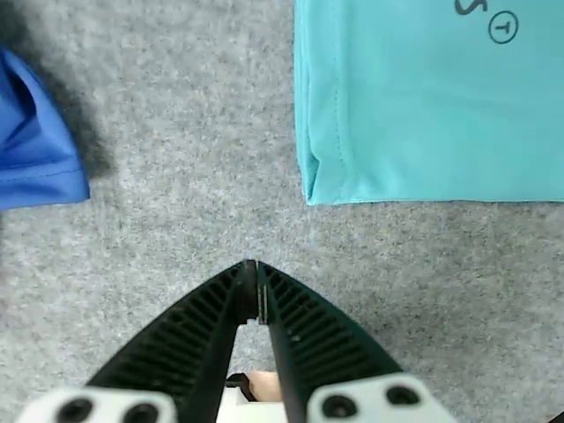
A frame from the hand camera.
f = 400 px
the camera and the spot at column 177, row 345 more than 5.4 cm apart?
yep

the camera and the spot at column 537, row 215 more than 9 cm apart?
yep

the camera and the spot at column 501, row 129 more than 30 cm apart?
nope

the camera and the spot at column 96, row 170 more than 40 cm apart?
nope

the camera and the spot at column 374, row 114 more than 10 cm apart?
yep

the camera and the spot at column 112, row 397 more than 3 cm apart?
yep

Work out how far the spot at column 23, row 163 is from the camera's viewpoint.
16.8 cm

